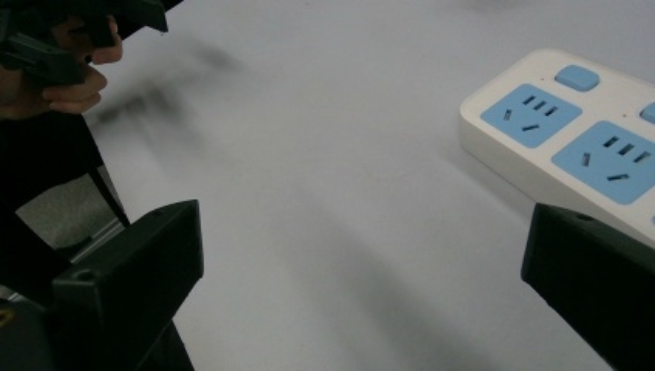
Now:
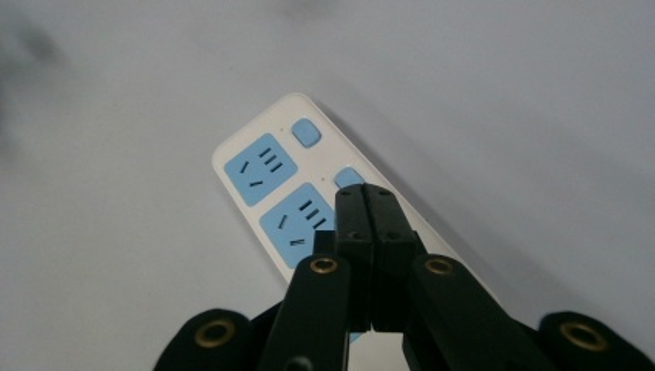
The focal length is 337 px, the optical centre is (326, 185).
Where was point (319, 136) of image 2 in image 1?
[597, 79]
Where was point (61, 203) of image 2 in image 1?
[255, 179]
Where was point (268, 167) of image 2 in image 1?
[540, 112]
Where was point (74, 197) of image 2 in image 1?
[270, 172]
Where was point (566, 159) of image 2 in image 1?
out of view
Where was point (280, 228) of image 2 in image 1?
[585, 165]
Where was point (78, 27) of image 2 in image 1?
[250, 40]
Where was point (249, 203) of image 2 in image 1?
[530, 145]
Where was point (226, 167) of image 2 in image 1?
[483, 116]
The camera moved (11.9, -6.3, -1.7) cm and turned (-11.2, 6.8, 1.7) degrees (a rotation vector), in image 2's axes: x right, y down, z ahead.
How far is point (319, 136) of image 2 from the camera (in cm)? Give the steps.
Match in image 1: (597, 79)
Lens distortion: small
Without the rotation = (597, 79) rotated by (11.2, -6.8, -1.7) degrees = (551, 6)
Shift in x = 551 - 319 = 232 px
Pixels from centre = 551 - 326 = 225 px
Depth = (focal length * move right - pixels from centre * move ahead) / shift = (337 * 11.9 - 225 * (-1.7)) / 232 = (4010.3 - (-382.5)) / 232 = 4392.8 / 232 = 18.9 cm
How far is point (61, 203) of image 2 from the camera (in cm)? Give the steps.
Match in image 1: (255, 179)
Lens distortion: small
Without the rotation = (255, 179) rotated by (11.2, -6.8, -1.7) degrees = (208, 113)
Shift in x = 208 - 61 = 147 px
Pixels from centre = 208 - 326 = -118 px
Depth = (focal length * move right - pixels from centre * move ahead) / shift = (337 * 11.9 - (-118) * (-1.7)) / 147 = (4010.3 - 200.6) / 147 = 3809.7 / 147 = 25.9 cm
